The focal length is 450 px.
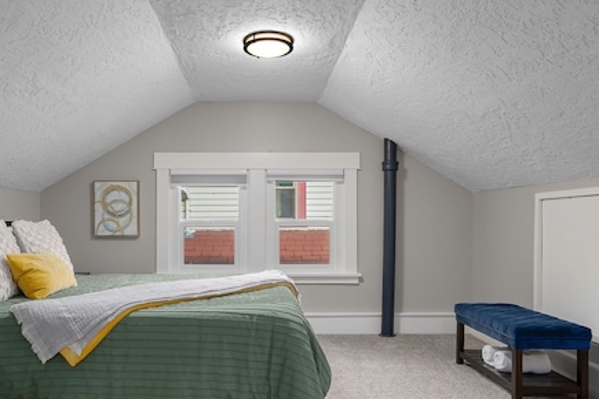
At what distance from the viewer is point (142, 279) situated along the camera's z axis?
3.29 meters

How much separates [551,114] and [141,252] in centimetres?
341

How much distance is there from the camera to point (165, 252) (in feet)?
13.8

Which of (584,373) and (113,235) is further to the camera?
(113,235)

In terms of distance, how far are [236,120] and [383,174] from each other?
1.49 meters

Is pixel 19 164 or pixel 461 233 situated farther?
pixel 461 233

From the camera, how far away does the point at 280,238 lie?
4.49 metres

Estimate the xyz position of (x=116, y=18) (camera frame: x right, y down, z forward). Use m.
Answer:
(-0.98, -0.96, 2.37)

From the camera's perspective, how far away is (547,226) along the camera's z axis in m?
3.49

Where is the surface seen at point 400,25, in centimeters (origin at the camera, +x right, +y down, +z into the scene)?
(53, -94, 256)

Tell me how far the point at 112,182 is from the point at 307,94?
1.99 m

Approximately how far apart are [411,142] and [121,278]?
8.81ft

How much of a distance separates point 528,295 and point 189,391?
9.33 feet

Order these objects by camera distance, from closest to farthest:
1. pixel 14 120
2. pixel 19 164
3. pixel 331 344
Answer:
pixel 14 120, pixel 19 164, pixel 331 344

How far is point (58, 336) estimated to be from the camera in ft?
6.36

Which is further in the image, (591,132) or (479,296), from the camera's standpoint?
(479,296)

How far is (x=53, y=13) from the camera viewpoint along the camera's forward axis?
6.74 ft

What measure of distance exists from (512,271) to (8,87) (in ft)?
12.7

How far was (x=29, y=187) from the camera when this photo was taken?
3.86 m

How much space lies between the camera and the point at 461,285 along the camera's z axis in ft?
14.6

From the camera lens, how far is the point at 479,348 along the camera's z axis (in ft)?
12.7

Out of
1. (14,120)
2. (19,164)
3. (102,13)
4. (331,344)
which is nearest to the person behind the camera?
(102,13)

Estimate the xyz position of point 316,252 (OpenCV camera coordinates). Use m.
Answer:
(0.15, 0.53, 4.52)
